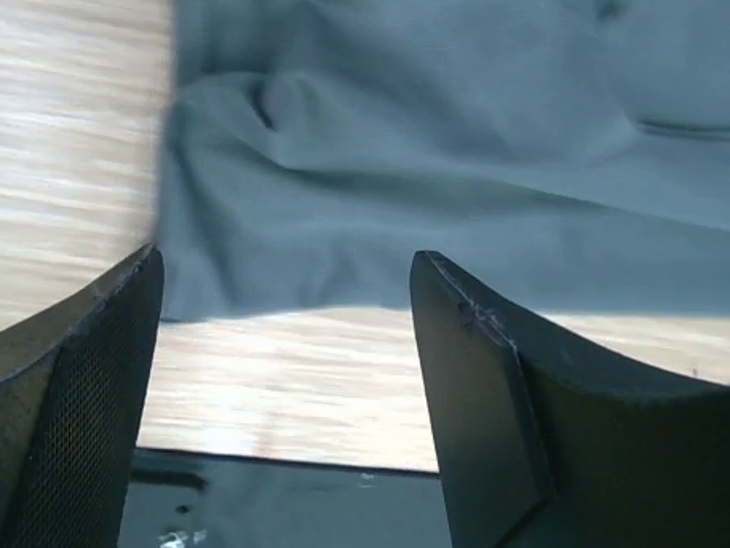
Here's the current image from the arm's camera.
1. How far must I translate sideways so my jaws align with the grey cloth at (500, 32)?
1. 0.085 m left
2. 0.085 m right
2. 0.085 m right
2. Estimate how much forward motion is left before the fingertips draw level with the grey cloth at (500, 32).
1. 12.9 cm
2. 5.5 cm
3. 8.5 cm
1. 12.9 cm
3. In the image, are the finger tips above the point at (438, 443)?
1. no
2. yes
2. yes
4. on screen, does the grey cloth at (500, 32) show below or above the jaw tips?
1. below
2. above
2. above
